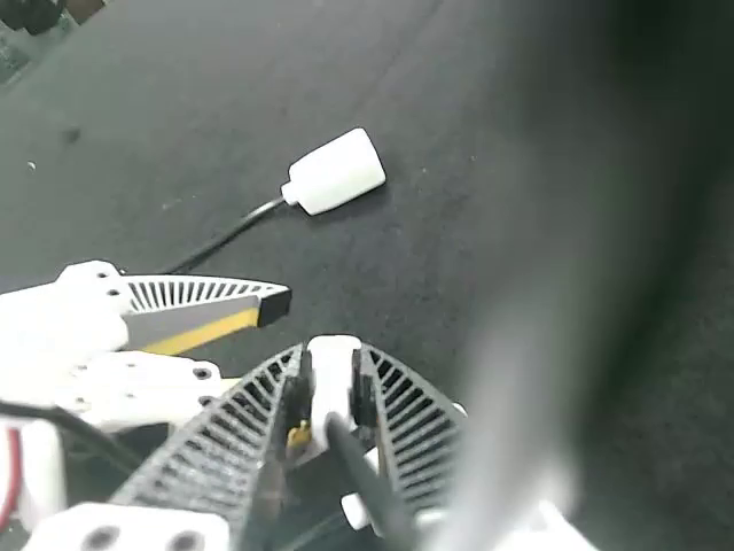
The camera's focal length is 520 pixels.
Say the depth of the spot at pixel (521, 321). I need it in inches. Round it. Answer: 9 in
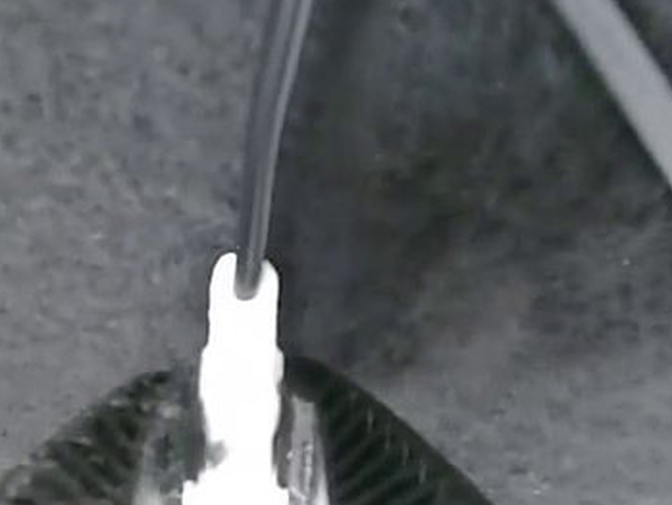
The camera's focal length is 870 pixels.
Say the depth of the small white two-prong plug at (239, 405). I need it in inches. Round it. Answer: 4 in
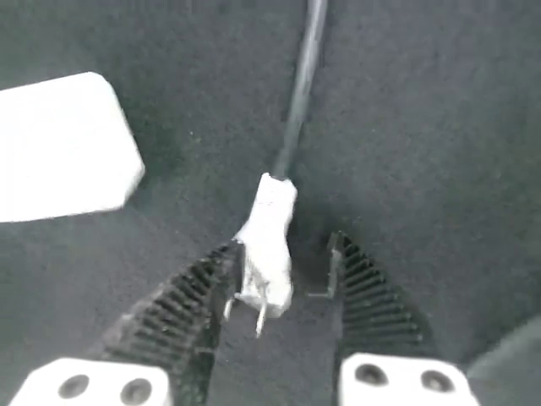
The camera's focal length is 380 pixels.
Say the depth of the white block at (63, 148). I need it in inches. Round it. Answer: 4 in
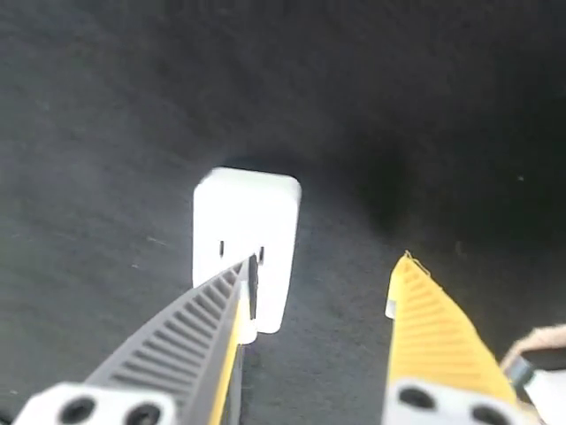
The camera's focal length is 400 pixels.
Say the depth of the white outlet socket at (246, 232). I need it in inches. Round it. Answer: 5 in
